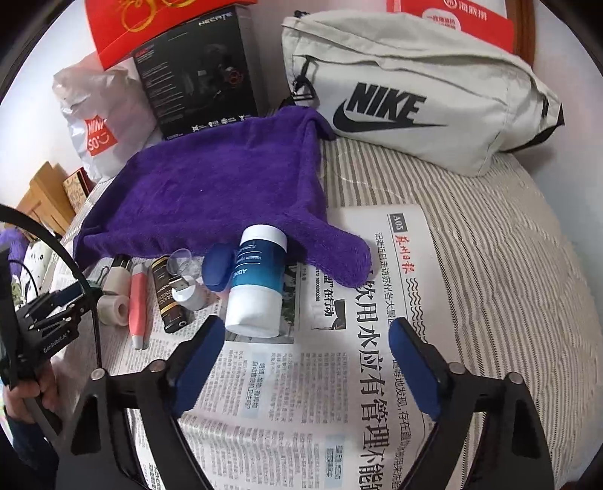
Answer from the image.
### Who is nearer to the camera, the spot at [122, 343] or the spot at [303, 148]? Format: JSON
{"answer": "spot at [122, 343]"}

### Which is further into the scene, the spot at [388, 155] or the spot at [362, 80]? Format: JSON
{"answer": "spot at [388, 155]"}

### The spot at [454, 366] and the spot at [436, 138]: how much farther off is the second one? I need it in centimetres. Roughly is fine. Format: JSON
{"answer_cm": 15}

